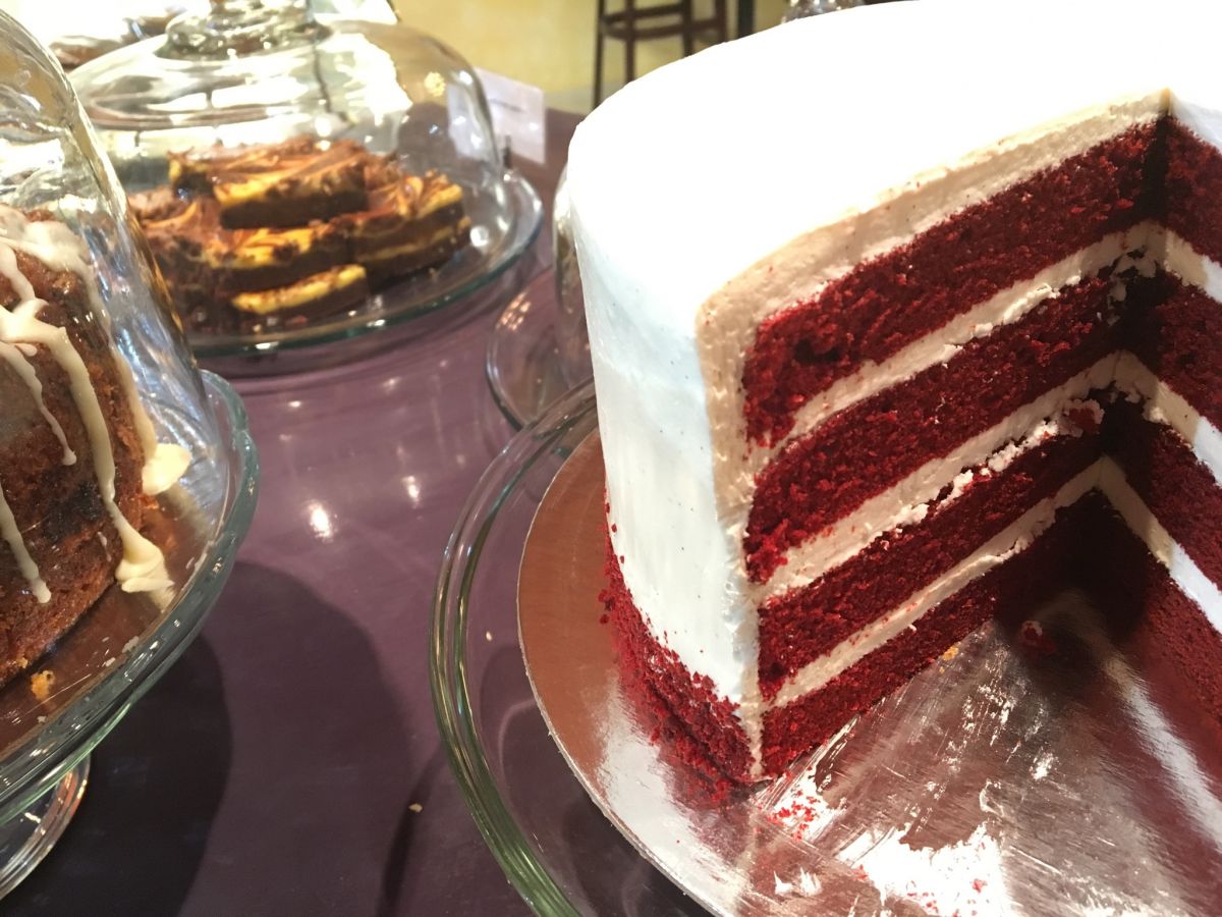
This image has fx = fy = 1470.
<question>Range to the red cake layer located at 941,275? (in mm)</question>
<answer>304 mm.</answer>
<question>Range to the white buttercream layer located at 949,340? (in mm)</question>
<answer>312 mm.</answer>
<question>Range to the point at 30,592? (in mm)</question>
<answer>309 mm.</answer>
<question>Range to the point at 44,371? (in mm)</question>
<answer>312 mm.</answer>
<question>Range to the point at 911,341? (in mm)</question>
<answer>306 mm.</answer>
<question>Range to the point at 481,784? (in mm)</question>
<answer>312 mm.</answer>
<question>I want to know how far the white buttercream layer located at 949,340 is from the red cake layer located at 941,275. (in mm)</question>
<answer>16 mm.</answer>
